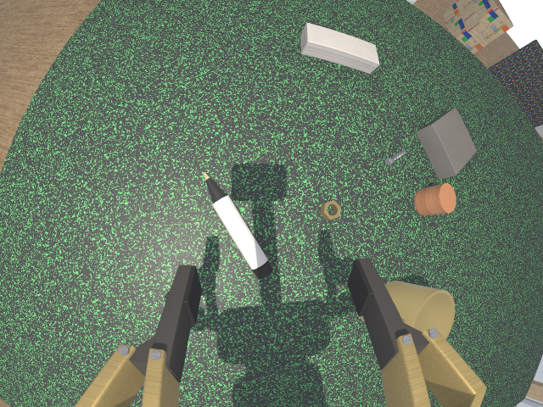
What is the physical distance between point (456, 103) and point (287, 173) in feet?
1.299

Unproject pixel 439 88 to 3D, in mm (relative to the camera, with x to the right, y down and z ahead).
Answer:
(318, -212, 366)

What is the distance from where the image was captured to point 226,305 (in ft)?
0.795

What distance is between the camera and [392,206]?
302 mm

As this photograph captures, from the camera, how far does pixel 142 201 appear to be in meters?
0.235

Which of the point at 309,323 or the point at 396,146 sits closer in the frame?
the point at 309,323

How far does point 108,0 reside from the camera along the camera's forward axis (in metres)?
0.244

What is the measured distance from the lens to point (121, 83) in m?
0.241

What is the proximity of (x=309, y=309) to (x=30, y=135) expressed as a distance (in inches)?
15.86

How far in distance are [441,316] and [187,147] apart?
0.354 meters

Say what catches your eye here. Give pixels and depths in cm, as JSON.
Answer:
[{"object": "bolt", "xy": [394, 158], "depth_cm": 30.3}, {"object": "marker", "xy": [238, 230], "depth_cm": 23.6}, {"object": "nut", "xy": [335, 210], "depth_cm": 27.6}, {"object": "block", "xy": [338, 48], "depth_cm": 28.1}, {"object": "mug", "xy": [431, 311], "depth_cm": 25.5}, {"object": "cylinder", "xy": [435, 200], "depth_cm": 27.4}]

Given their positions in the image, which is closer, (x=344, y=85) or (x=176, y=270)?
(x=176, y=270)

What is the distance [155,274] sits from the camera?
22.9 cm

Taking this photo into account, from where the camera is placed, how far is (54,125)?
0.705 ft

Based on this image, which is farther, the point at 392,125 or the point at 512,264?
the point at 512,264

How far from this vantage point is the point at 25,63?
2.477ft

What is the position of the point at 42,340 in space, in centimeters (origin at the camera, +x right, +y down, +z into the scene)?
(-27.2, 16.8, 18.1)

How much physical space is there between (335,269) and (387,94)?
0.261 metres
